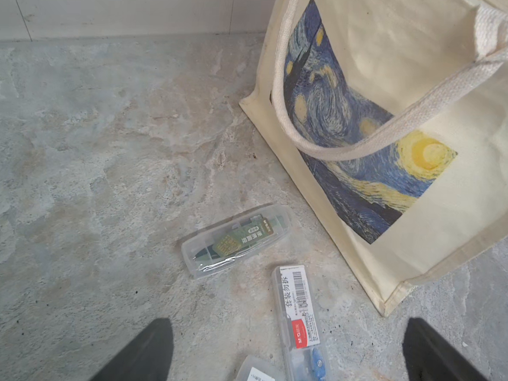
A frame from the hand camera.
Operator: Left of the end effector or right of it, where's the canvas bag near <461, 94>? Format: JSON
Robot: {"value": "right"}
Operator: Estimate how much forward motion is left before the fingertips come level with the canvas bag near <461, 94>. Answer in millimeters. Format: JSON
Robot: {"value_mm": 107}
